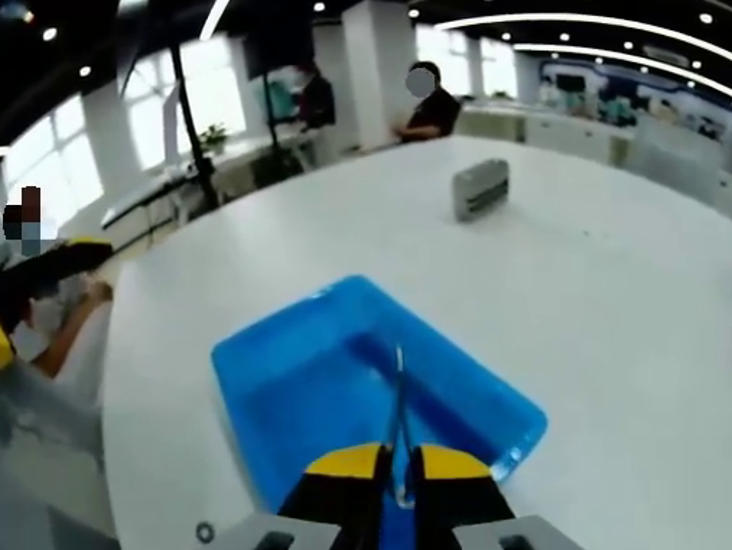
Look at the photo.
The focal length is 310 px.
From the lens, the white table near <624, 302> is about 22 cm away.
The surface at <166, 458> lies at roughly 17 cm from the camera.
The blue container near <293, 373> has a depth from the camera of 22 cm.
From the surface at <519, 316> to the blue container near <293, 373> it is 19 cm.
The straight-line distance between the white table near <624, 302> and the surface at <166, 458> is 43 cm.
